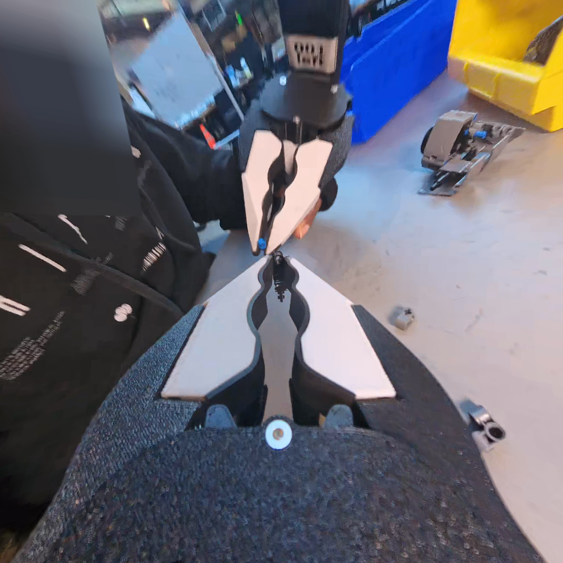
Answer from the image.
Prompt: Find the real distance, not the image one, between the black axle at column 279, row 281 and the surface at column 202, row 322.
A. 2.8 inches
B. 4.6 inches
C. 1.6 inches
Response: A

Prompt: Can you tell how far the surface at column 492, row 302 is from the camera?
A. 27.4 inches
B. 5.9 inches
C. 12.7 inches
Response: B

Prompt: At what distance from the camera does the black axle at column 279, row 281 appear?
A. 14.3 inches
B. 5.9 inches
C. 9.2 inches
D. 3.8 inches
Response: B

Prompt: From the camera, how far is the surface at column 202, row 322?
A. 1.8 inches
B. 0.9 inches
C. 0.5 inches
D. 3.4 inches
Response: D

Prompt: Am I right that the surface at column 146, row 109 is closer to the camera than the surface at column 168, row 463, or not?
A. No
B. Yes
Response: A

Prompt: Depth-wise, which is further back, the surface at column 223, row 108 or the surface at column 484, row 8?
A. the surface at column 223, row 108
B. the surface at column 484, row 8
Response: A

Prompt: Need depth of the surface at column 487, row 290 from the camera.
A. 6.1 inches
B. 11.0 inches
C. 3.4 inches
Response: A

